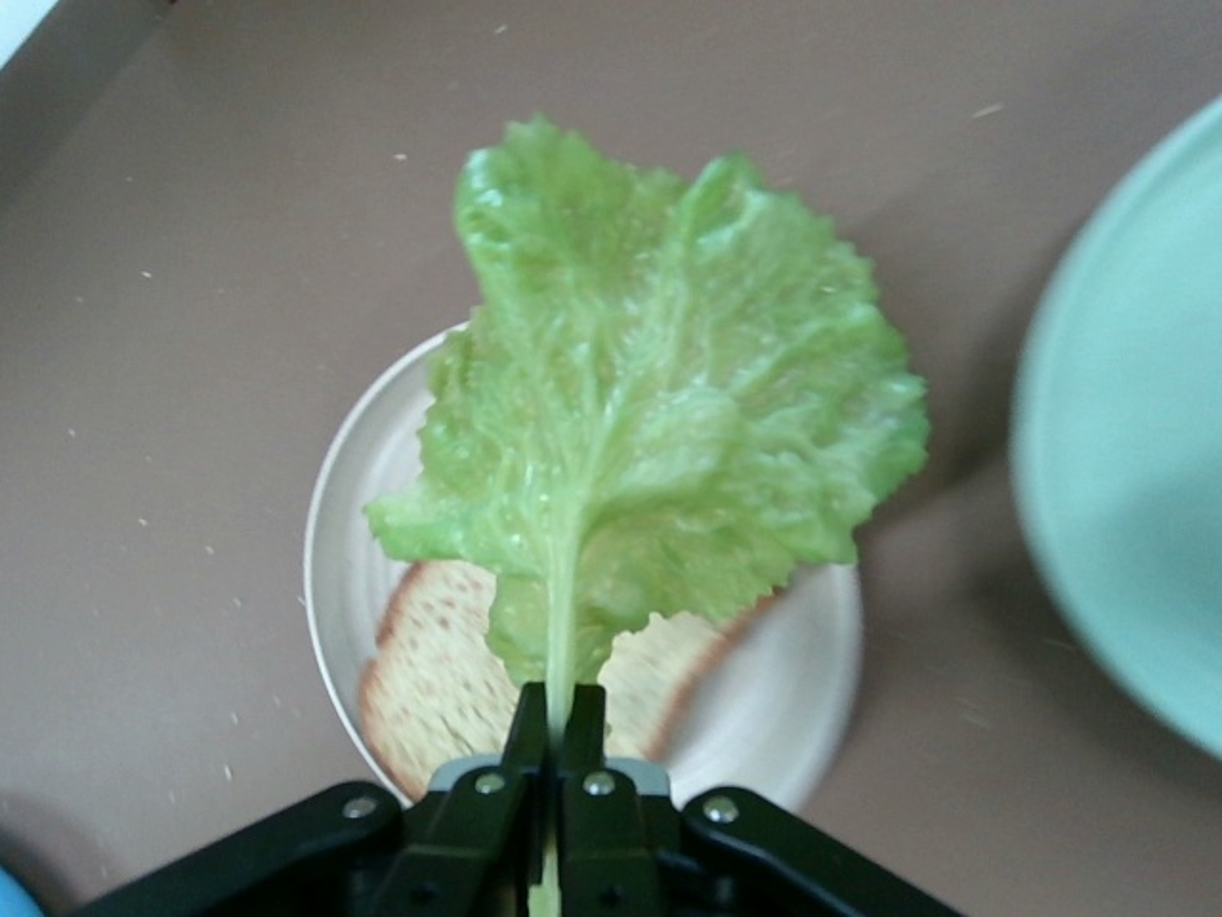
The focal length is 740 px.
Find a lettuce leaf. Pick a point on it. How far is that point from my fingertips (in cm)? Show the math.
Where the fingertips would meet: pixel (567, 731), depth ≈ 16.4 cm
Lettuce leaf: pixel (676, 409), depth ≈ 16.1 cm
Ahead = object depth − fingertip depth = 16.1 − 16.4 = -0.3 cm
Right of the fingertips ≈ 2.4 cm
Down from the fingertips ≈ -7.1 cm
Distance = √(ahead² + right² + down²) = √((-0.3)² + 2.4² + (-7.1)²) = 7.5 cm
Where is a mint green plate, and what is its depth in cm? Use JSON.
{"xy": [1117, 409], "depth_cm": 20.1}
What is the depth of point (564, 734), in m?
0.137
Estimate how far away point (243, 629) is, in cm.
32.6
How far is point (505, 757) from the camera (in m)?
0.128
